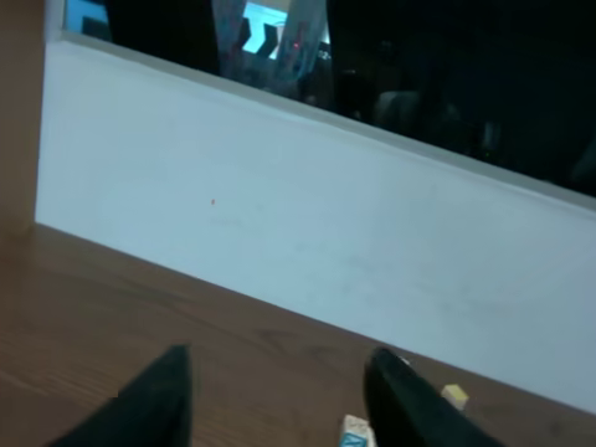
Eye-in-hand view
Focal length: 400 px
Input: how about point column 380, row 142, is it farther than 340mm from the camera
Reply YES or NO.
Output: YES
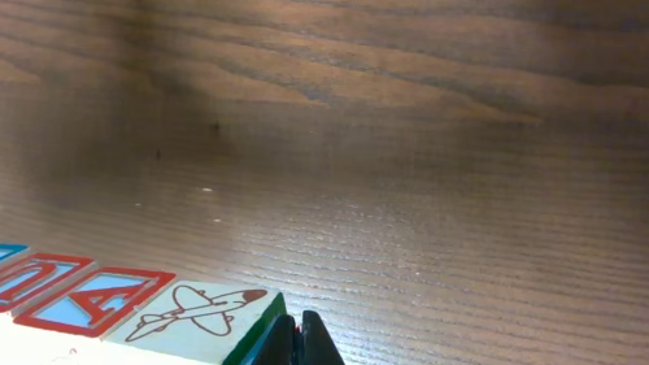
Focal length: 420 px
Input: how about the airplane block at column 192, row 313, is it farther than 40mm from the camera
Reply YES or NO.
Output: YES
